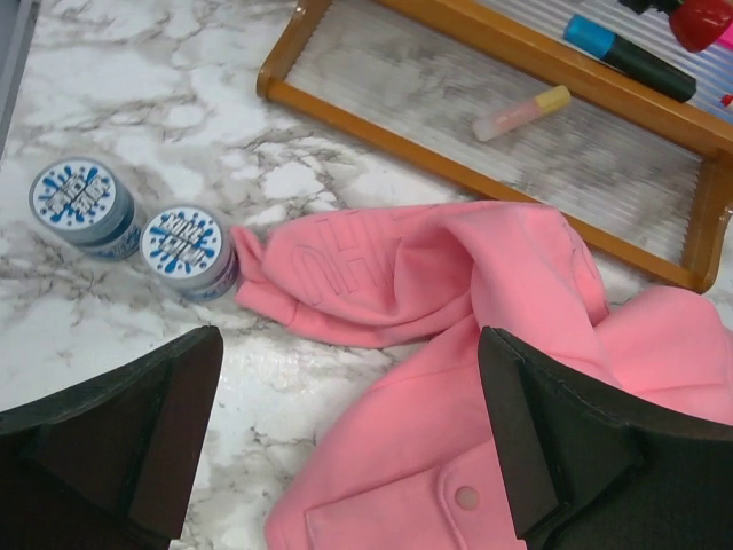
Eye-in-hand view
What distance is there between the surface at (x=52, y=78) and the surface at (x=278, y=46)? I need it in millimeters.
225
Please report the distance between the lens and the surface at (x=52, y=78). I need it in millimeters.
436
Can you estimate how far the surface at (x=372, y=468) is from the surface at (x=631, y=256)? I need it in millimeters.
329
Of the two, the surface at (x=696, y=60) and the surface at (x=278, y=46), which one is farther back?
surface at (x=278, y=46)
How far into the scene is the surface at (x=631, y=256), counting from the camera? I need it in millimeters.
449
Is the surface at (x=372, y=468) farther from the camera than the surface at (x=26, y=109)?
No
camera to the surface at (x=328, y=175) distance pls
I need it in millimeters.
452
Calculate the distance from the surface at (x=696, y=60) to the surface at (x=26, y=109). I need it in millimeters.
590
